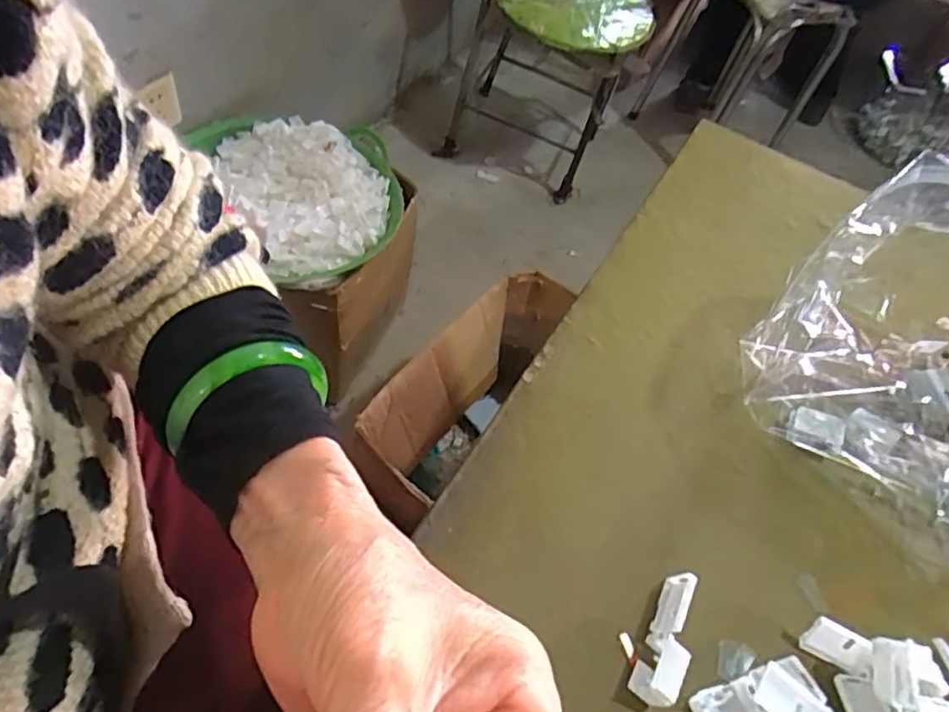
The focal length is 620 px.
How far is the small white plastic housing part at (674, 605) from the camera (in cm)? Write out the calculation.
Edge pixels: (677, 573), (653, 649)
Physical span ≈ 3.6 cm
Span in the image = √((677 - 653)² + (649 - 573)²) = 80 px
Distance = focal length · physical span / span in the image = 620 · 3.6 / 80 = 27.9 cm
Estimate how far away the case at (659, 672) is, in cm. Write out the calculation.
Edge pixels: (673, 636), (646, 706)
Physical span ≈ 3.2 cm
Span in the image = √((673 - 646)² + (706 - 636)²) = 75 px
Distance = focal length · physical span / span in the image = 620 · 3.2 / 75 = 26.5 cm
